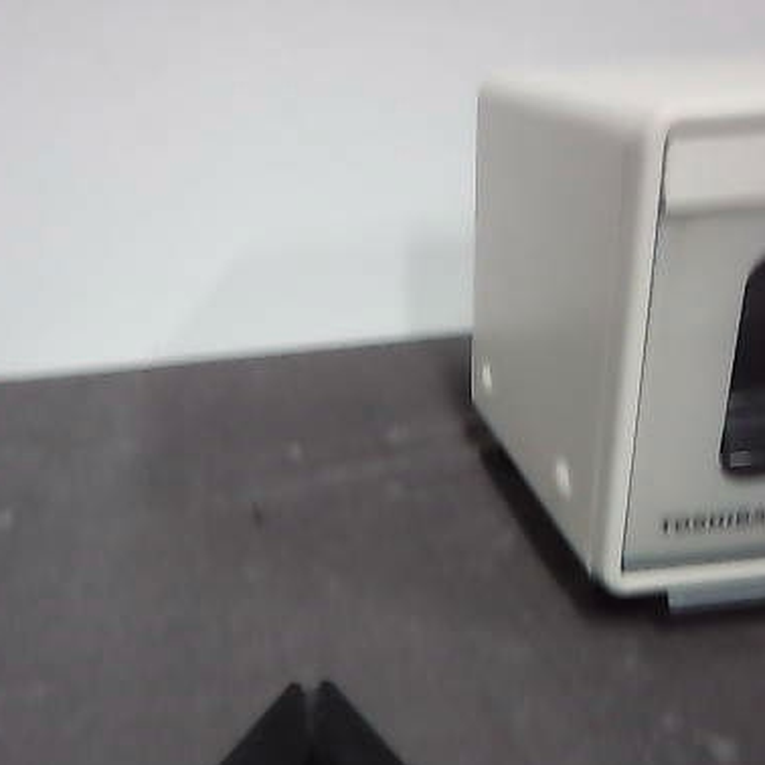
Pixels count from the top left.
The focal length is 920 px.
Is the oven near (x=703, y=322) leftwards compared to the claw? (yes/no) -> no
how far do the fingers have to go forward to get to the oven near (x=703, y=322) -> around 20.7 centimeters
